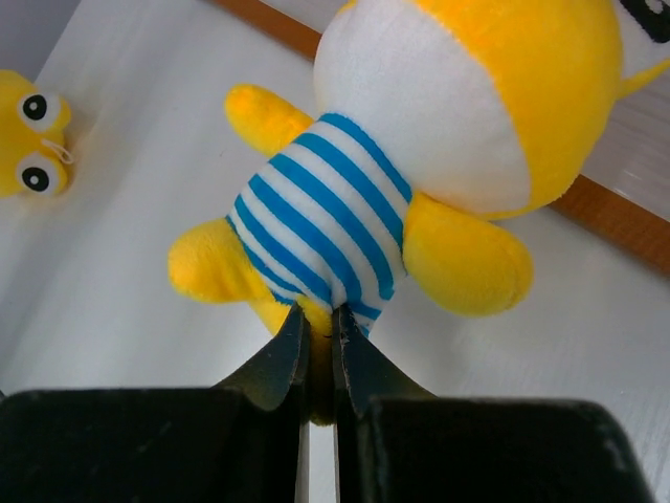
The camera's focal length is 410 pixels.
pixel (556, 206) farther than pixel (272, 297) by (m): 0.064
pixel (646, 125) distance from lens (m): 0.214
pixel (506, 389) camera depth (m): 0.208
pixel (215, 465) distance to camera (m): 0.030
pixel (476, 240) distance from viewpoint (m): 0.132
distance from pixel (215, 465) to pixel (272, 297) (m): 0.114
